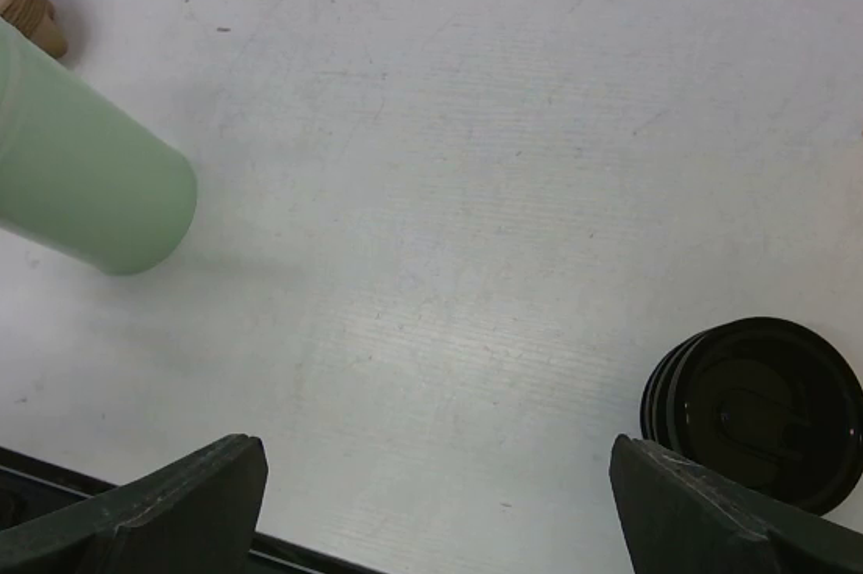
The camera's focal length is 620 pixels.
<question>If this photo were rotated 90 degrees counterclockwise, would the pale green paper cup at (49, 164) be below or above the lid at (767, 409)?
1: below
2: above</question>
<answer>1</answer>
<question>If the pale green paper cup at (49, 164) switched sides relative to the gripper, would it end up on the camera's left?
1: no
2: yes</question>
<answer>1</answer>
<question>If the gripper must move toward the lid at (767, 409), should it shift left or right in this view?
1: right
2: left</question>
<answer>1</answer>
